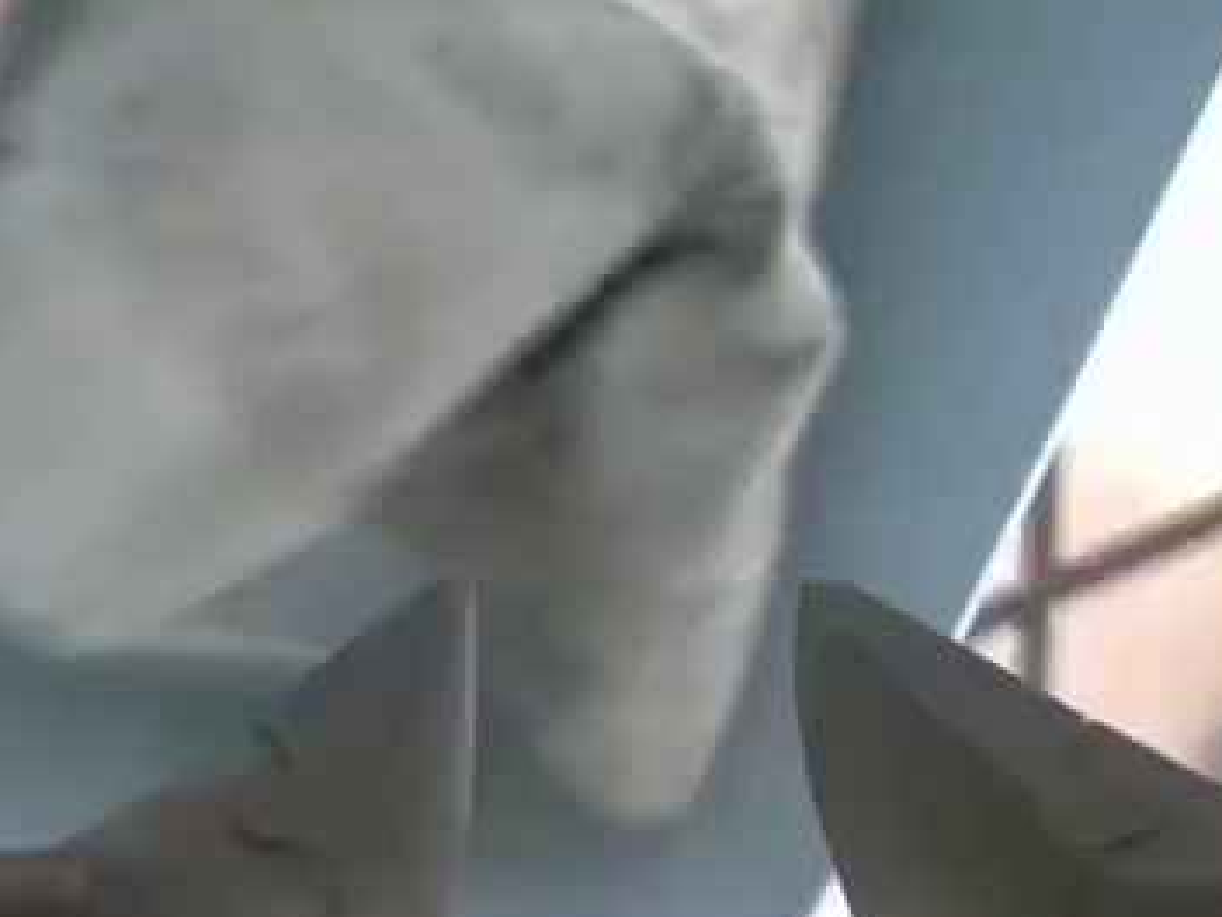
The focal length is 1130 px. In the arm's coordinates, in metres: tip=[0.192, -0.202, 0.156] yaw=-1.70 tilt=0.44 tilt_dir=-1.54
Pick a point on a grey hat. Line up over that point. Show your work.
Grey hat: at (380, 324)
Where the gripper would land: (413, 433)
Error right in the picture ≈ -0.005 m
Error up in the picture ≈ 0.017 m
Picture right, in the arm's axes = (cos(yaw), sin(yaw)) = (cos(-1.70), sin(-1.70)) = (-0.129, -0.992)
Picture up, in the arm's axes = (-sin(yaw), cos(yaw)) = (0.992, -0.129)
Move = error right × picture right + error up × picture up = -0.005 × (-0.129, -0.992) + 0.017 × (0.992, -0.129) = (0.018, 0.003) m
Target = tip + move = (0.192, -0.202) + (0.018, 0.003) = (0.210, -0.199) m
Distance to move = √(0.018² + 0.003²) = 0.018 m
Lined up before moving (within 0.02 m)? 0.018 < 0.02, so yes
